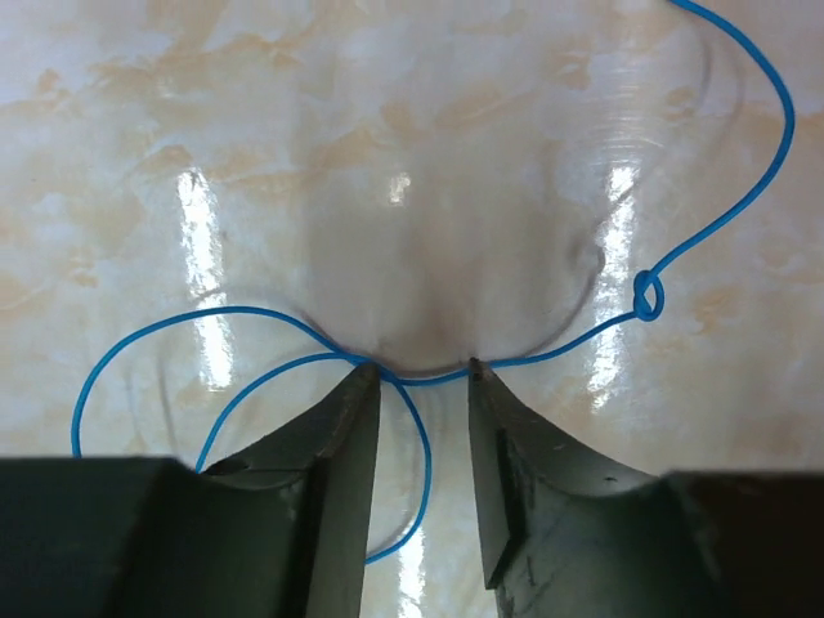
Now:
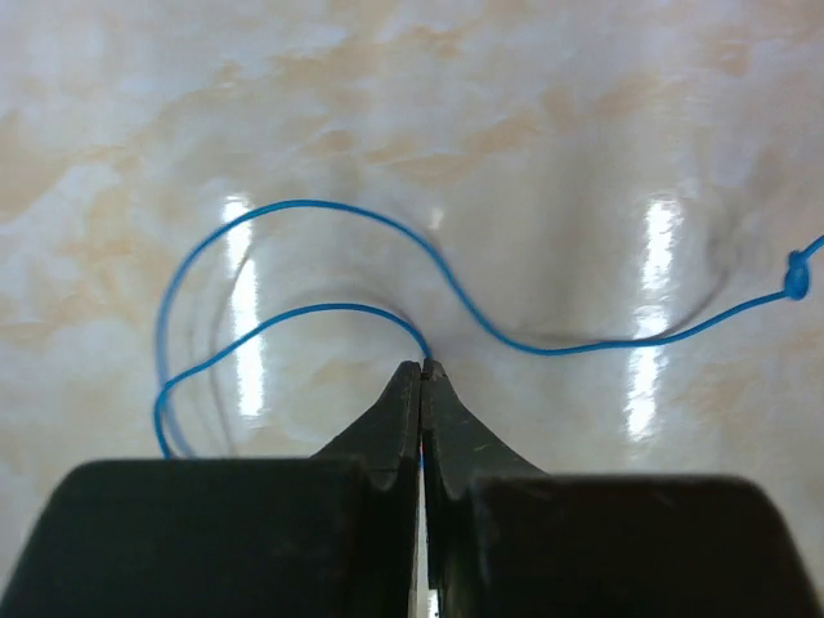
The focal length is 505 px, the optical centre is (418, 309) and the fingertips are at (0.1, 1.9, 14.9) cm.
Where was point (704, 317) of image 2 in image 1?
[570, 336]
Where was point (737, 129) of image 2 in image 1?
[581, 142]
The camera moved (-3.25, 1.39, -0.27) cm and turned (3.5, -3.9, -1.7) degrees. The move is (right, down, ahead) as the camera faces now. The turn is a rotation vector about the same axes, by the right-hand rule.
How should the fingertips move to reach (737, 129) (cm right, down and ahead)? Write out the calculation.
Same point in image 1: (581, 142)
Lens distortion: small
Without the rotation = (581, 142) rotated by (-3.5, 3.9, 1.7) degrees = (621, 177)
Parallax in x = 621 - 737 = -116 px
Pixels from centre = 621 - 418 = 203 px
Depth = (focal length * move right - pixels from centre * move ahead) / parallax = (505 * (-3.25) - 203 * (-0.27)) / (-116) = (-1641.25 - (-54.81)) / (-116) = -1586.44 / (-116) = 13.7 cm
Right of the camera: about 8.8 cm
Down from the camera: about -5.0 cm
Offset = (right, down, depth) - fingertips = (8.8, -5.0, 13.7) - (0.1, 1.9, 14.9) = (8.7, -6.9, -1.2) cm
Between the fingers? no
